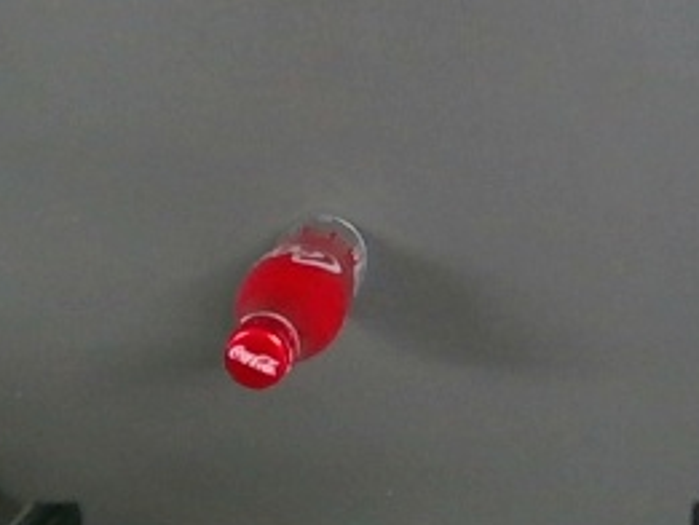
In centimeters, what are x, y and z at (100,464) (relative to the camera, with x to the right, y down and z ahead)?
(-14.8, 12.0, 65.0)

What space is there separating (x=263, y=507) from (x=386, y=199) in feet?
0.67

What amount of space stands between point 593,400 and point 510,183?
140 mm

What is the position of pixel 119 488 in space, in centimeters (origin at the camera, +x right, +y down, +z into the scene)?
(-13.8, 13.5, 65.3)

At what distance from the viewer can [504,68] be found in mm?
573

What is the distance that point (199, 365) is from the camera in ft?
2.06

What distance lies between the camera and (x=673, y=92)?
0.57 metres

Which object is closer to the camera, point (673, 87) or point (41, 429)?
point (673, 87)

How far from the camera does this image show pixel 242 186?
60.2 centimetres

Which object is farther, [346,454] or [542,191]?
[346,454]

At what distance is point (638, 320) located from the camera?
600 mm

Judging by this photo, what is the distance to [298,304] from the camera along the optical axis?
481 millimetres

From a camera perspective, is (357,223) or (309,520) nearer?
(357,223)

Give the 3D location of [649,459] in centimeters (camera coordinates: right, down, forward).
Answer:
(18.1, 11.8, 62.0)

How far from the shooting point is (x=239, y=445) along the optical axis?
2.097 ft

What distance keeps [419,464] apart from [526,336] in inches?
4.02

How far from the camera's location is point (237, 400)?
0.63 m

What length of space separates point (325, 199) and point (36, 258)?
0.17 meters

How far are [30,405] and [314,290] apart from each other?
0.24m

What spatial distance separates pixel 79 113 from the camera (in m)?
0.60

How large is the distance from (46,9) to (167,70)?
0.08 m
